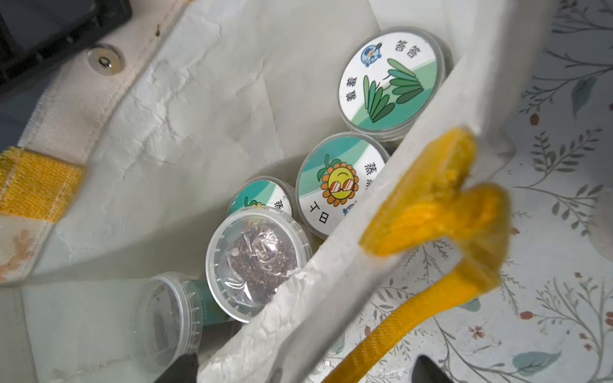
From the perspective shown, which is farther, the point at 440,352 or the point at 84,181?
the point at 440,352

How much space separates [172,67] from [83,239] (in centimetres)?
13.0

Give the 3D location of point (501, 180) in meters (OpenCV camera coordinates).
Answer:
(0.169, -0.009, 0.251)

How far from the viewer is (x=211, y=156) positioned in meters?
0.245

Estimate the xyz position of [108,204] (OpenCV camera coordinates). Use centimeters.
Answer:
(-14.0, 0.9, 20.4)

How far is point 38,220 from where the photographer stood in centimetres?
17.7

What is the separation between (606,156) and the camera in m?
0.221

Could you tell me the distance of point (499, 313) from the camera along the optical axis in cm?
23.0

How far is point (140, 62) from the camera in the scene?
6.45 inches

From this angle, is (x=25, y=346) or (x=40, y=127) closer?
(x=40, y=127)

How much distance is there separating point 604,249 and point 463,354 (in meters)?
0.127

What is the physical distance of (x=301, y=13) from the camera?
0.658 feet

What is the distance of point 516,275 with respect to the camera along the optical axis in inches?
9.07

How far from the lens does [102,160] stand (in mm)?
185

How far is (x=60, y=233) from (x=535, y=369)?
35.2cm

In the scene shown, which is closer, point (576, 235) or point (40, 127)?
point (40, 127)

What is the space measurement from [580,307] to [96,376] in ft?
1.209

